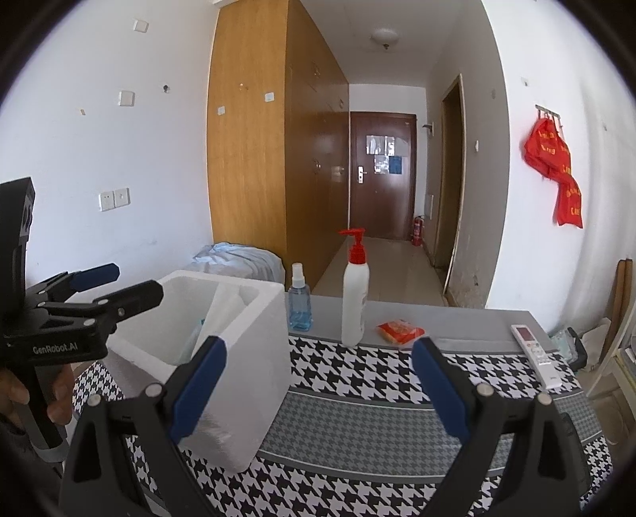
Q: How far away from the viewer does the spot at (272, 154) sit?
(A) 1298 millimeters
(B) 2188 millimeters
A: A
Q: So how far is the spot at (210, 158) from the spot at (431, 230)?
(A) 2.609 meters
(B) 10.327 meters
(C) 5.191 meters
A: A
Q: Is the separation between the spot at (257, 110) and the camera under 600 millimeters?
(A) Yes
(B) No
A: B
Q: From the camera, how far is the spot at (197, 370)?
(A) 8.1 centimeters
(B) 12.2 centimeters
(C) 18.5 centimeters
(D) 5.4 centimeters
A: A
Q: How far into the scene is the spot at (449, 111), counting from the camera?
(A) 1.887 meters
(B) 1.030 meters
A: A
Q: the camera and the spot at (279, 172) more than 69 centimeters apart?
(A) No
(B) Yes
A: B
